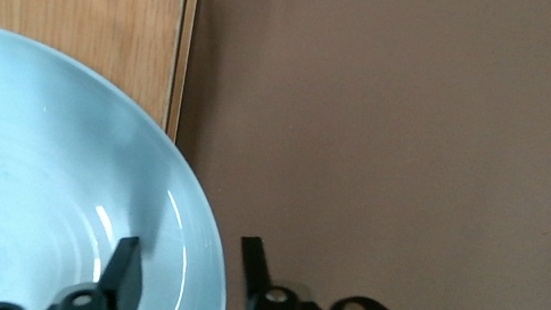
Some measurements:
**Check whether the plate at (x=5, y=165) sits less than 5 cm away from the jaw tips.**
No.

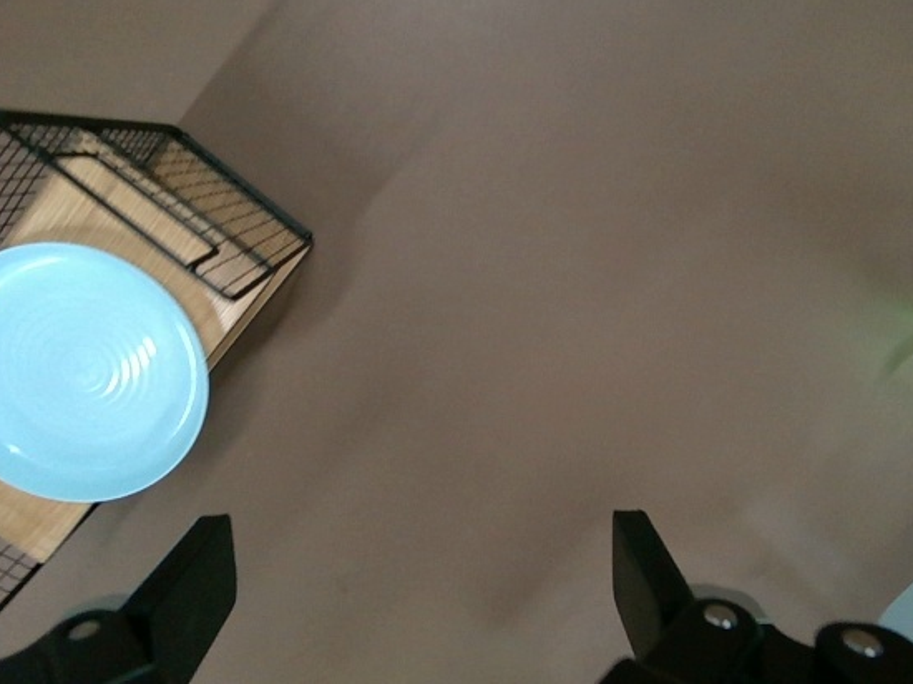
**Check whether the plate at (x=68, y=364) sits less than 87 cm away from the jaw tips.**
Yes.

